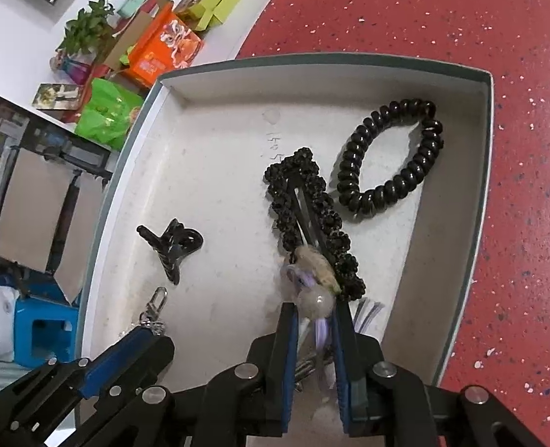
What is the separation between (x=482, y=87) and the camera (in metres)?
0.095

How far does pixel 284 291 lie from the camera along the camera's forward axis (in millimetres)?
143

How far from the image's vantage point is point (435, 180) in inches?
4.76

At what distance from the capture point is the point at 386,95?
13.3 centimetres

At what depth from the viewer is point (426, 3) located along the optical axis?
0.151 m

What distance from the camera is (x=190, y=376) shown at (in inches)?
6.21

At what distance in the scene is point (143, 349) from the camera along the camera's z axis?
5.81 inches

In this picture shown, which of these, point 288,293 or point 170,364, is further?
point 170,364

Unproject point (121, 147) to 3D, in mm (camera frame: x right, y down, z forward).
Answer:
(-681, -334, 1180)

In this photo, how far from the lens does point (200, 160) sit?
19.2 cm

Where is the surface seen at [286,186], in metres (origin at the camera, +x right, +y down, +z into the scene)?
(0.005, -0.018, 0.149)

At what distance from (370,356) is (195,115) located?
19.4 centimetres

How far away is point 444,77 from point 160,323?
20.5cm

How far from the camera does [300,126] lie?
0.162 metres

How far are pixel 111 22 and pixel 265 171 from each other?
1.632 metres

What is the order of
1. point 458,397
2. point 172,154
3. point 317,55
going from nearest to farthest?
1. point 458,397
2. point 317,55
3. point 172,154

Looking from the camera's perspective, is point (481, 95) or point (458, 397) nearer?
point (458, 397)

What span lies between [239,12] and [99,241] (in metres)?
1.458

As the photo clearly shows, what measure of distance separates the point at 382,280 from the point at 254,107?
0.424 feet

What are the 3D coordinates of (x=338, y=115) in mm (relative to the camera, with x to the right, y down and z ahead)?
(33, -58, 152)

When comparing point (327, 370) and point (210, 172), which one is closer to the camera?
point (327, 370)

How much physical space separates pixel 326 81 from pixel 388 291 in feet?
0.354

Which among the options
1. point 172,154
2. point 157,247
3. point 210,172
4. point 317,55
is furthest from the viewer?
point 172,154
